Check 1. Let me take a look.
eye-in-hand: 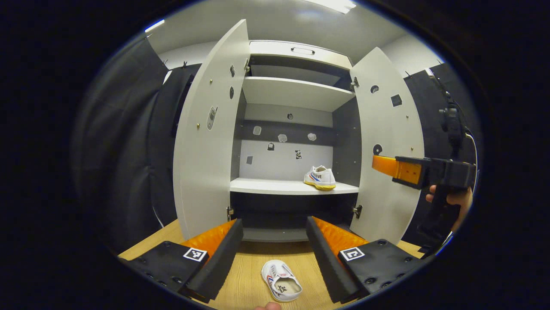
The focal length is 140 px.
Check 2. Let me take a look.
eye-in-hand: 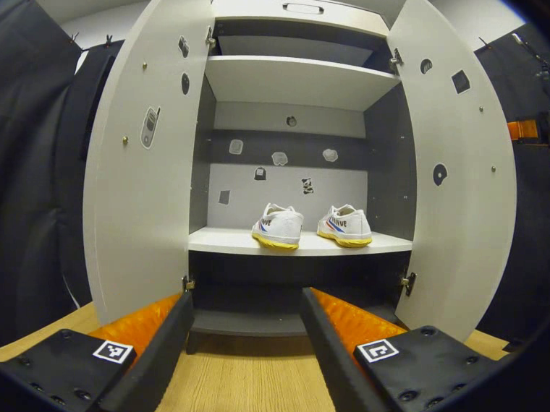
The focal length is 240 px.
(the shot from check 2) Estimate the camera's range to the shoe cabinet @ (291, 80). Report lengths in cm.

52cm

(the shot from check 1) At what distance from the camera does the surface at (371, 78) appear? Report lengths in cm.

32cm

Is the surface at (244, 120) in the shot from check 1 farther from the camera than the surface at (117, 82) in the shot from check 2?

Yes

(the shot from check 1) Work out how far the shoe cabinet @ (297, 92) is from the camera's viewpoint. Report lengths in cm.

54cm

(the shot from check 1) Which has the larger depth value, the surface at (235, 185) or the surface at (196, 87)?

The surface at (235, 185)

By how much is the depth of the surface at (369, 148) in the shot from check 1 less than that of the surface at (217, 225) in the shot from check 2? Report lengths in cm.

30cm

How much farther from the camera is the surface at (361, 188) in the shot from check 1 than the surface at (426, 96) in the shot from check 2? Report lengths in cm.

8cm

